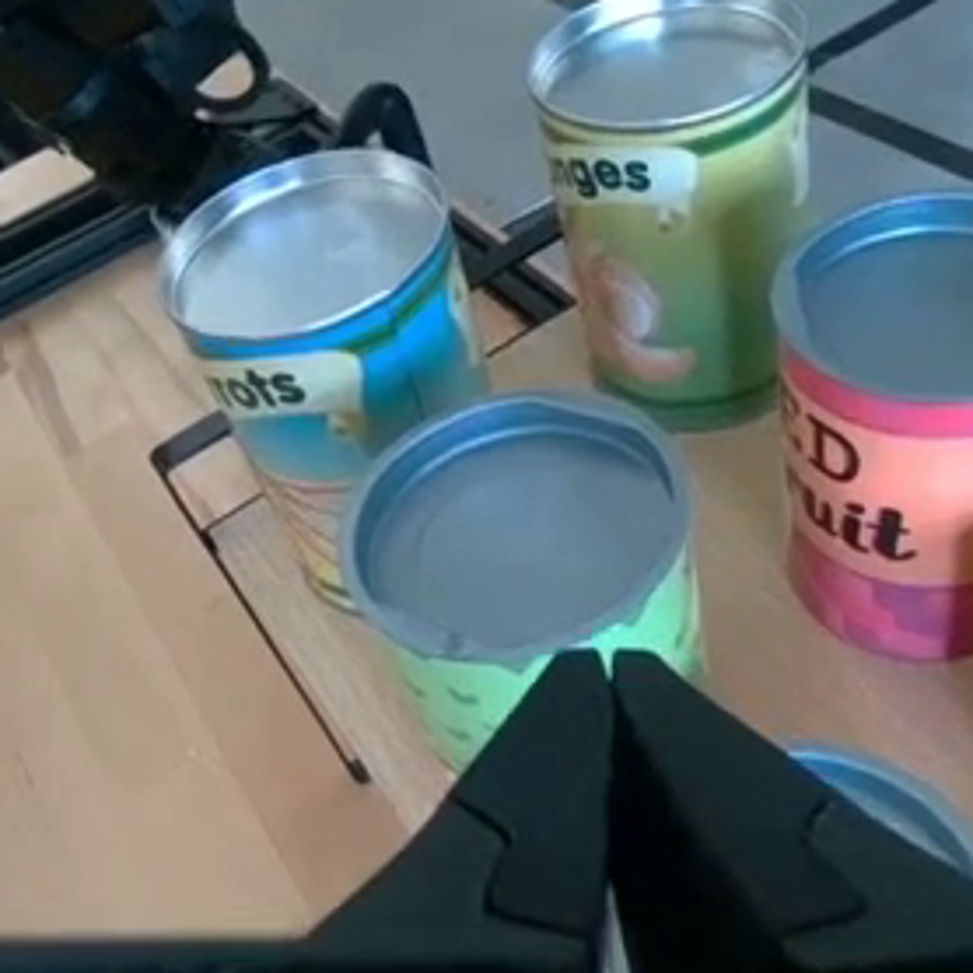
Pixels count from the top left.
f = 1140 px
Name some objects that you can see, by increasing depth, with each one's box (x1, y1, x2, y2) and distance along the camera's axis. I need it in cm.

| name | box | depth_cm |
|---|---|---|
| green tin can | [340, 392, 704, 770] | 21.1 |
| blue tin can | [161, 147, 490, 609] | 24.3 |

